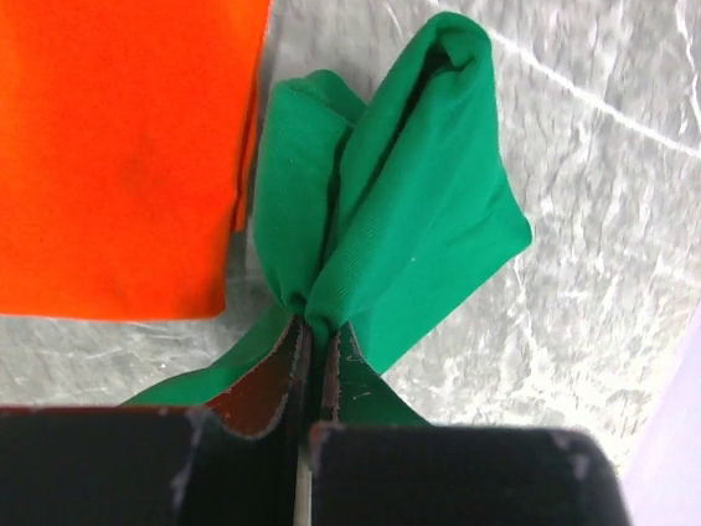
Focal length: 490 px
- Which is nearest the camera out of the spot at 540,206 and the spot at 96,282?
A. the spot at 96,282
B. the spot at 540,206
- A
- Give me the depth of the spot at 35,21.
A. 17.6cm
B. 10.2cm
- A
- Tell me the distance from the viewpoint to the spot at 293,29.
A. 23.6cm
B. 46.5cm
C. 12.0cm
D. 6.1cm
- A
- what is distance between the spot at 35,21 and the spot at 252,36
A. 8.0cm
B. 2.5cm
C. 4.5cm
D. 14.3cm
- A
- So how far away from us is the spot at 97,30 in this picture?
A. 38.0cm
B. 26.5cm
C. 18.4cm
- C
